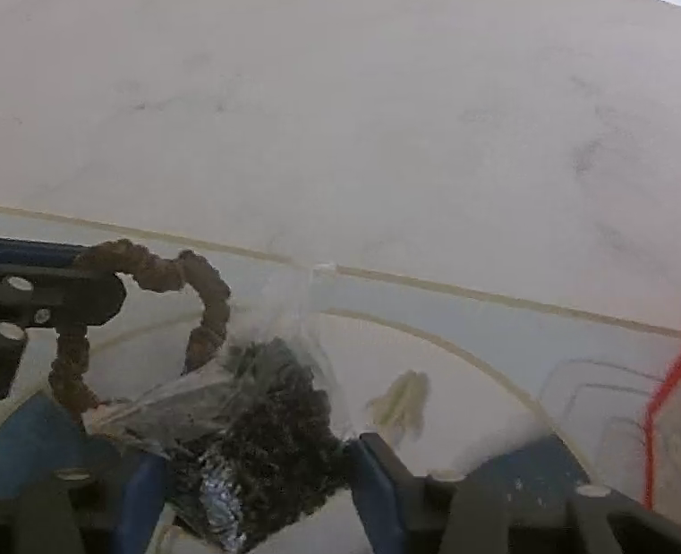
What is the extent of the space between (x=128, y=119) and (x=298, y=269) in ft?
0.432

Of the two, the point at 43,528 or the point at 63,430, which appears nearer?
the point at 43,528

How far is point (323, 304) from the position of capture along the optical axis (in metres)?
0.244

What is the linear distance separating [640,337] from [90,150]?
0.841 feet

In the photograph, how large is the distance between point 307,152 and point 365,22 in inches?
4.51

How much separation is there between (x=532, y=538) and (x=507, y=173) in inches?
8.73

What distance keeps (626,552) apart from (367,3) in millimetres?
358

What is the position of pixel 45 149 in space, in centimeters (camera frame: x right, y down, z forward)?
(-14.5, -6.5, 30.4)

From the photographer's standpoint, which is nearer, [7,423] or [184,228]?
[7,423]

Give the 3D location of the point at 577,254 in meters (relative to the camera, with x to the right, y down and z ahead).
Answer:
(0.096, -0.009, 0.257)

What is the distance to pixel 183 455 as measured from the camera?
118 millimetres

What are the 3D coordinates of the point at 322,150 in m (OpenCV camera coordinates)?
(-0.008, -0.056, 0.296)

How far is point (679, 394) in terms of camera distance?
0.187m

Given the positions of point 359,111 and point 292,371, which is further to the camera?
point 359,111

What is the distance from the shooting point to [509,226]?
26.7 cm

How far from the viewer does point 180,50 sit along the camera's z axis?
351 millimetres

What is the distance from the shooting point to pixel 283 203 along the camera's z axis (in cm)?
27.6

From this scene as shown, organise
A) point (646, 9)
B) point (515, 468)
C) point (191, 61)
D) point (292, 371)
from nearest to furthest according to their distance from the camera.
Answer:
point (292, 371) < point (515, 468) < point (191, 61) < point (646, 9)

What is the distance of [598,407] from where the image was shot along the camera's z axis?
0.710 ft

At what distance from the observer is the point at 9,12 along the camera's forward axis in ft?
1.305

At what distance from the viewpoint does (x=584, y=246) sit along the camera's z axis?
26.1 centimetres

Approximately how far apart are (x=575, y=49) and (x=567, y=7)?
0.162ft

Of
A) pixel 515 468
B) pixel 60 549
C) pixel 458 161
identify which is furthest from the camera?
pixel 458 161
